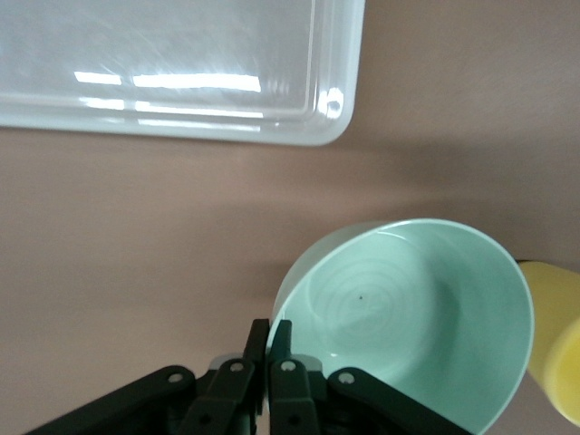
<question>how far behind the spot at (478, 255), depth-wise, is the spot at (319, 168)? [centimetres] Just the number.</question>
<answer>8.5</answer>
<question>Please tell me the depth of the spot at (402, 142) as seen from the camera. [centimetres] Just the number.</question>
<answer>23.2</answer>
<question>Which one's further back, the spot at (532, 404) or the spot at (19, 96)?</question>
<answer>spot at (532, 404)</answer>
